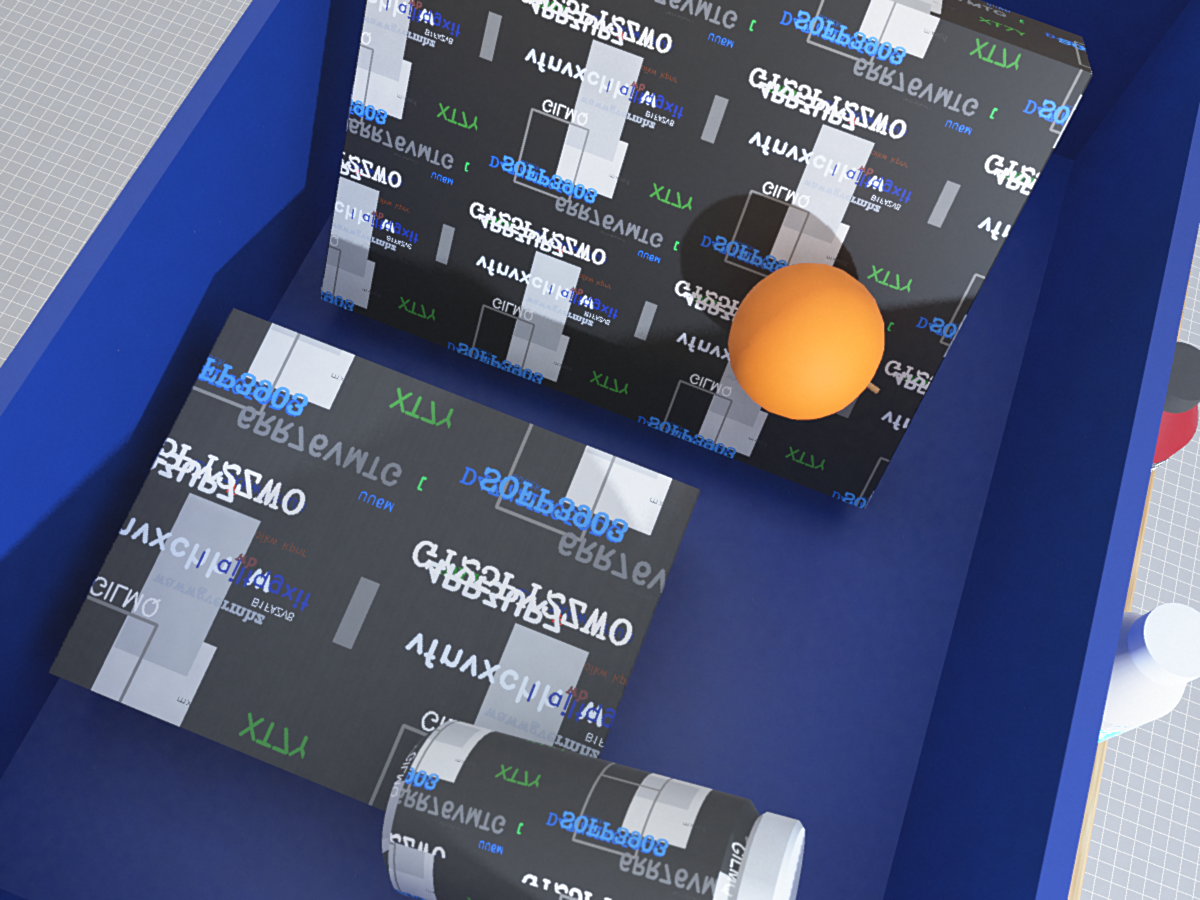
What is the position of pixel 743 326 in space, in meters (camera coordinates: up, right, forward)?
(0.051, 0.059, 0.505)

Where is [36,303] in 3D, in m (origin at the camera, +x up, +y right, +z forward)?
(0.172, -0.662, 1.437)

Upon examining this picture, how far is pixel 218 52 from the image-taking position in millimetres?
495

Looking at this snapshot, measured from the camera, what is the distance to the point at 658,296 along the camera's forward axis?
56.3 centimetres

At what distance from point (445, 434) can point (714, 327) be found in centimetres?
13.5

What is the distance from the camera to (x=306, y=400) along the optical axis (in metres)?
0.525

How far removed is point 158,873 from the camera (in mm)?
522

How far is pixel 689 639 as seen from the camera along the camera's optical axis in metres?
0.588

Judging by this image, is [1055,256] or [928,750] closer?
[928,750]

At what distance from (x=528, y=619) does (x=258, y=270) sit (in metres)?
0.227

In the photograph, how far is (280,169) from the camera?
576mm

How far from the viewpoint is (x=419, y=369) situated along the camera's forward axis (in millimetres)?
632

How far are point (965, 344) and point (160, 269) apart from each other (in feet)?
1.373

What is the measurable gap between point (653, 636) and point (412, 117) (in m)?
0.265

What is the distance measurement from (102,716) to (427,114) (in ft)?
1.000

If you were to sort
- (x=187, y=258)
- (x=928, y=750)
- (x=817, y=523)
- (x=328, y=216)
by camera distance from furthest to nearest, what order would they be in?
(x=328, y=216) > (x=817, y=523) > (x=928, y=750) > (x=187, y=258)

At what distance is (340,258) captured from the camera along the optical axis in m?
0.596

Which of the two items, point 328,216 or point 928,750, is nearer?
point 928,750

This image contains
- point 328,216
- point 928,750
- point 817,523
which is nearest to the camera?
point 928,750

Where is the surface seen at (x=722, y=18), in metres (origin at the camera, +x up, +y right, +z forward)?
(0.173, 0.049, 0.490)

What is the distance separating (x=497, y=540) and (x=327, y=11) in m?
0.256

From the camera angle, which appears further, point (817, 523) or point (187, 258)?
point (817, 523)

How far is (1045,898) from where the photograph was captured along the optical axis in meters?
0.391
